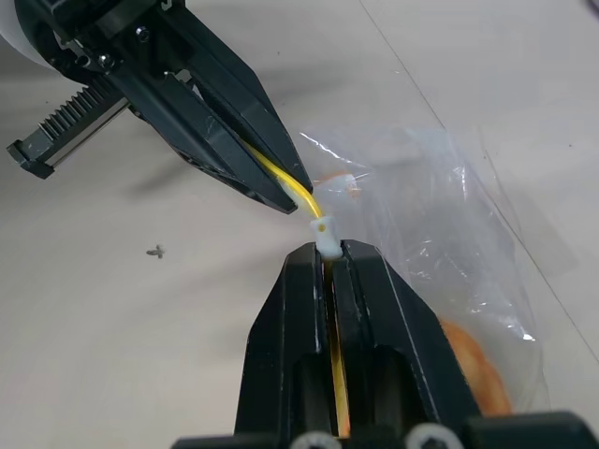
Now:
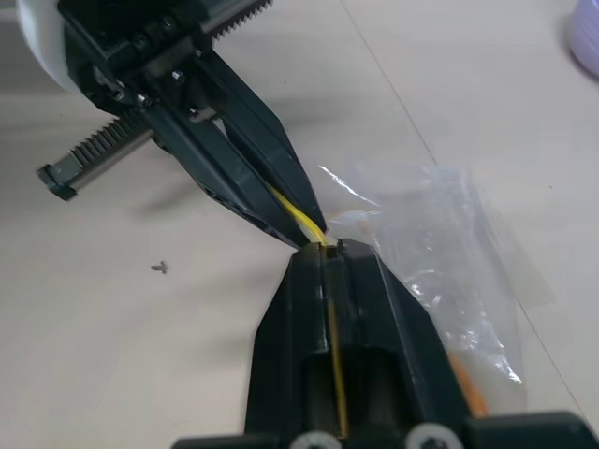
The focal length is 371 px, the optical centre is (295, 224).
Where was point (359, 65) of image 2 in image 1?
[357, 31]
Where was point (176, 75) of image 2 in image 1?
[138, 30]
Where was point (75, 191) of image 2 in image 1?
[51, 168]
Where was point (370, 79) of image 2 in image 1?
[368, 46]
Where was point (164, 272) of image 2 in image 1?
[160, 257]
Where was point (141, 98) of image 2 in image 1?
[102, 58]
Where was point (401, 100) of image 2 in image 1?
[403, 65]
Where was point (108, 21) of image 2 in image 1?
out of view
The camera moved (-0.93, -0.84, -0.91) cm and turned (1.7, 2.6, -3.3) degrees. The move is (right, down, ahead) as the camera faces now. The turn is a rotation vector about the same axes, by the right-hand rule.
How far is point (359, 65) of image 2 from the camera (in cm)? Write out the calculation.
Same point in image 1: (357, 31)
Lens distortion: small
With the camera's turn undone = (357, 31) rotated by (-1.7, -2.6, 3.3) degrees = (349, 49)
Parallax in y = 49 − 65 = -16 px
Pixels from centre = 49 − 224 = -175 px
Depth = (focal length × move down − pixels from centre × move ahead) ÷ parallax = (371 × (-0.84) − (-175) × (-0.91)) ÷ (-16) = (-311.64 − 159.25) ÷ (-16) = -470.89 ÷ (-16) = 29.4 cm
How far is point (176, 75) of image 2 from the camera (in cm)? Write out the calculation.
Same point in image 1: (138, 30)
Lens distortion: small
With the camera's turn undone = (138, 30) rotated by (-1.7, -2.6, 3.3) degrees = (132, 31)
Parallax in x = 132 − 176 = -44 px
Pixels from centre = 132 − 295 = -163 px
Depth = (focal length × move right − pixels from centre × move ahead) ÷ parallax = (371 × (-0.93) − (-163) × (-0.91)) ÷ (-44) = (-345.03 − 148.33) ÷ (-44) = -493.36 ÷ (-44) = 11.2 cm
